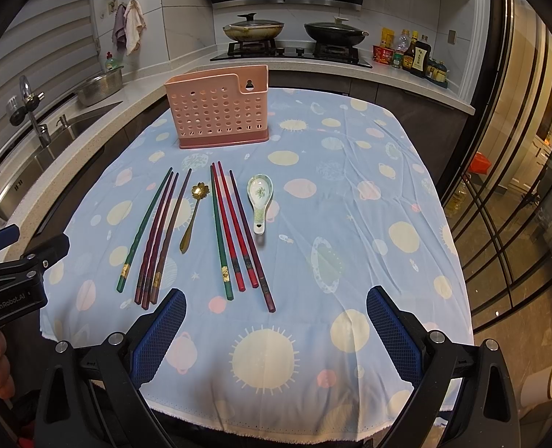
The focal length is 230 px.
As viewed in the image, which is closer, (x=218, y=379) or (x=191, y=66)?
(x=218, y=379)

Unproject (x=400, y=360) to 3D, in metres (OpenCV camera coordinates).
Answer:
(0.051, 0.055, 0.069)

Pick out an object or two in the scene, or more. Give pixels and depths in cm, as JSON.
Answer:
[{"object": "chopsticks", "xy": [235, 234], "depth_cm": 28.6}, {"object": "pink holder", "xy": [218, 108], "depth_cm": 35.5}]

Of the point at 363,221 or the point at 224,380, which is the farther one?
the point at 363,221

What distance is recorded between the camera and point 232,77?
311 millimetres

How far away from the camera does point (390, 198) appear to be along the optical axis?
1.076ft

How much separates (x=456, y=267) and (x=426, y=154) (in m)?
0.97

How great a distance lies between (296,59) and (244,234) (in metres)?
0.89

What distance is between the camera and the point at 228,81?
0.32 m

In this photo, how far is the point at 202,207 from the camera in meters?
0.32

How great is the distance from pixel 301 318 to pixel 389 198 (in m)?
0.24

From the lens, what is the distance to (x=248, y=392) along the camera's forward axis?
0.549 ft

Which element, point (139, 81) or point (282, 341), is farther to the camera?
point (139, 81)

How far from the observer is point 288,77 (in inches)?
31.67

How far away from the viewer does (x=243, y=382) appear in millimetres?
174

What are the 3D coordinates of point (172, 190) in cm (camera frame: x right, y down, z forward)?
(-16.6, -5.4, 33.5)

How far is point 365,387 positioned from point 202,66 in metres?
1.13

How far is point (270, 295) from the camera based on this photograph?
0.755 feet
